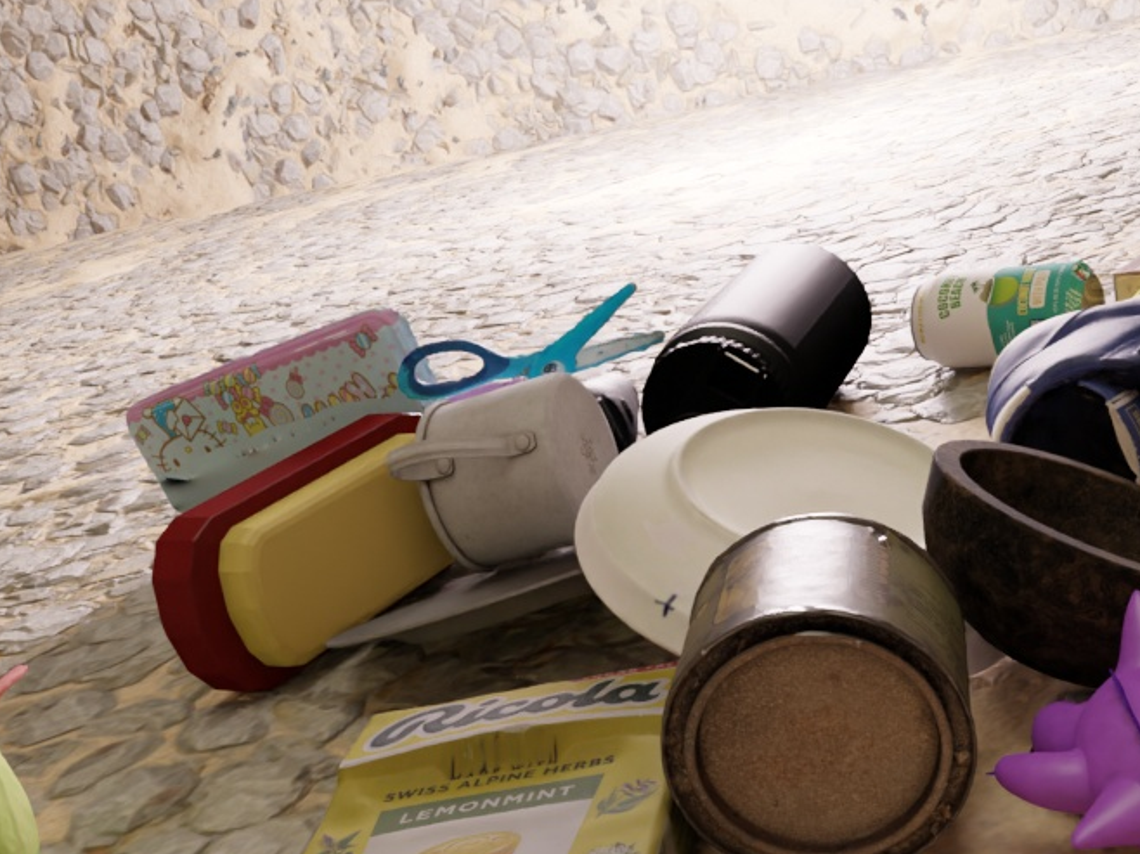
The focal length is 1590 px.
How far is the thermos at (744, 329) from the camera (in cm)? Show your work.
Edge pixels: (665, 342), (868, 341)
Real size across the view ~ 10.8 cm
Size in pixels = sqrt((868 - 665)**2 + (342 - 341)**2) = 203 px
Distance = focal length * real size / size in pixels = 1590 * 10.8 / 203 = 84.6 cm
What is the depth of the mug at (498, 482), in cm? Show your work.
Edge pixels: (390, 453), (620, 452)
Real size across the view ~ 10.7 cm
Size in pixels = sqrt((620 - 390)**2 + (453 - 452)**2) = 230 px
Distance = focal length * real size / size in pixels = 1590 * 10.7 / 230 = 74.0 cm
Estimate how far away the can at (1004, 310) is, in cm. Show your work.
Edge pixels: (910, 328), (1106, 299)
Real size across the view ~ 11.1 cm
Size in pixels = sqrt((1106 - 910)**2 + (328 - 299)**2) = 198 px
Distance = focal length * real size / size in pixels = 1590 * 11.1 / 198 = 89.1 cm
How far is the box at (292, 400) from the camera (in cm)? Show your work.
Edge pixels: (141, 458), (418, 340)
Real size across the view ~ 16.6 cm
Size in pixels = sqrt((418 - 141)**2 + (458 - 340)**2) = 301 px
Distance = focal length * real size / size in pixels = 1590 * 16.6 / 301 = 87.7 cm
